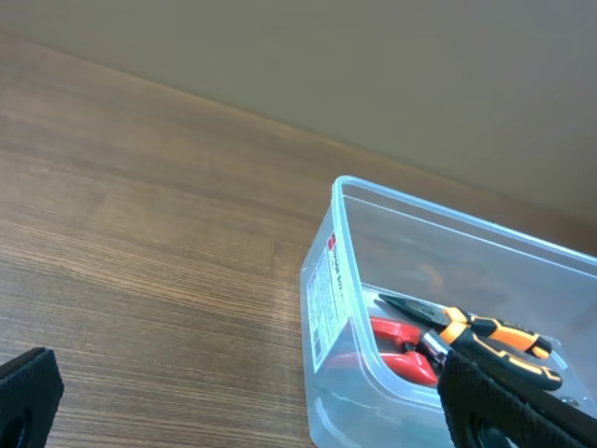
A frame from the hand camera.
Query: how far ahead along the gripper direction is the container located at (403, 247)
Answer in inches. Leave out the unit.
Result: 9.6
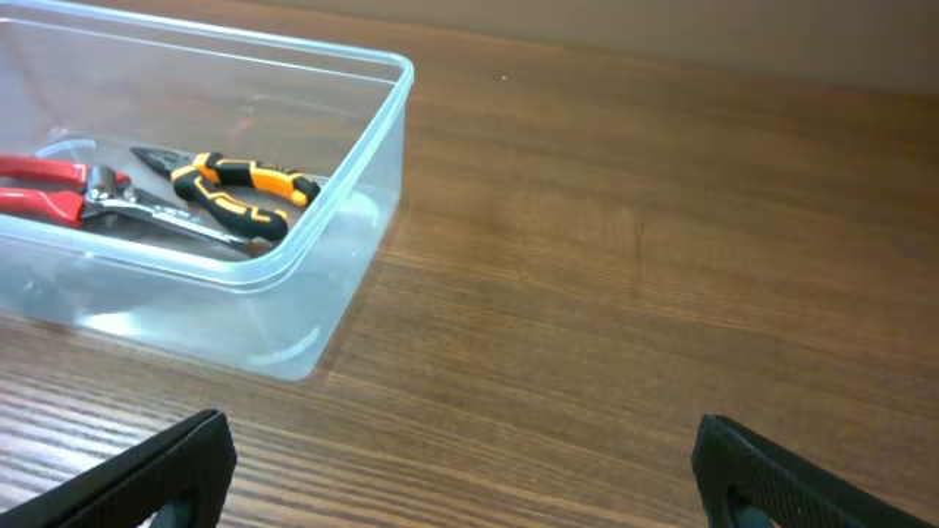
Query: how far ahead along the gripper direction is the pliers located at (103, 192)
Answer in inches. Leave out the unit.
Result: 8.6
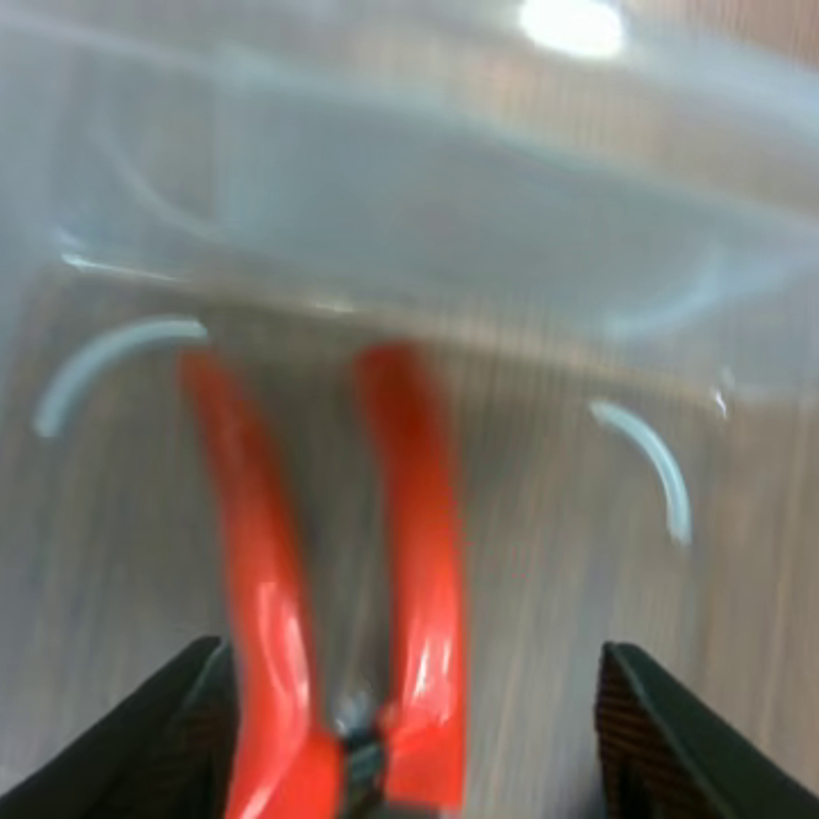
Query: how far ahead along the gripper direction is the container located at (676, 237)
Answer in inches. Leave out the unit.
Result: 4.4
